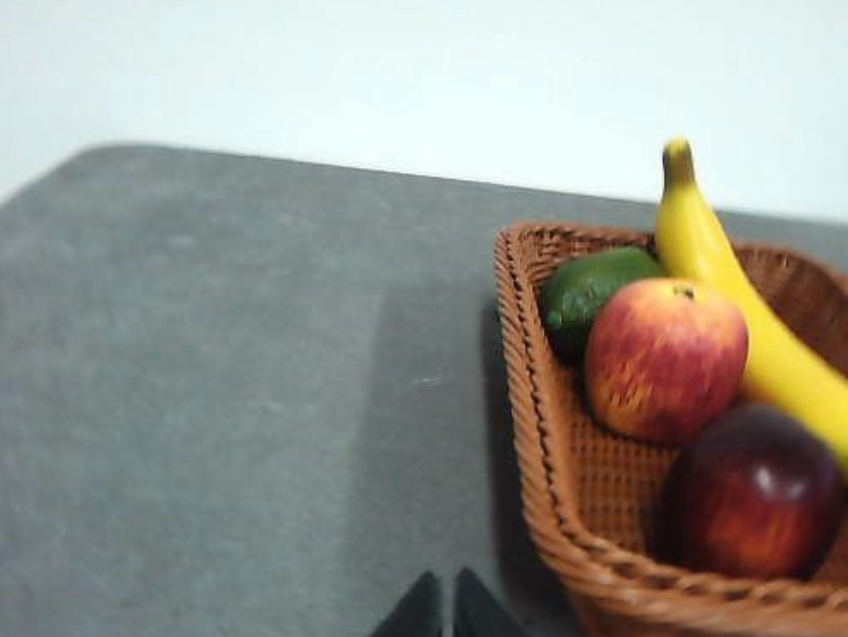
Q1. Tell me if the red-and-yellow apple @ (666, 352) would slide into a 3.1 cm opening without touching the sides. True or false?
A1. false

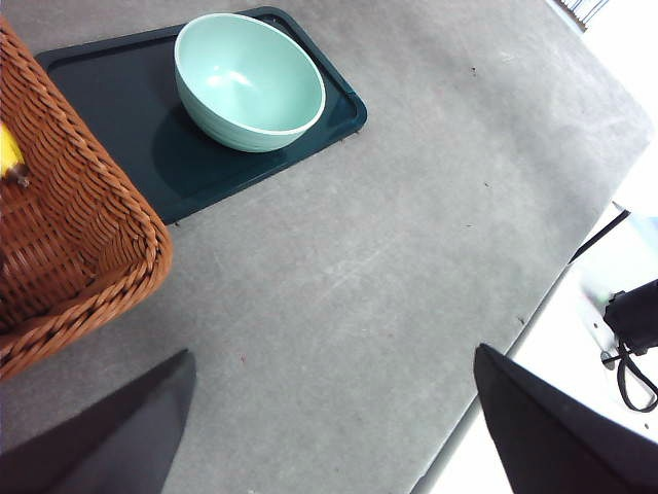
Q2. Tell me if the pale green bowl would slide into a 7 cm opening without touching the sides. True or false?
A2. false

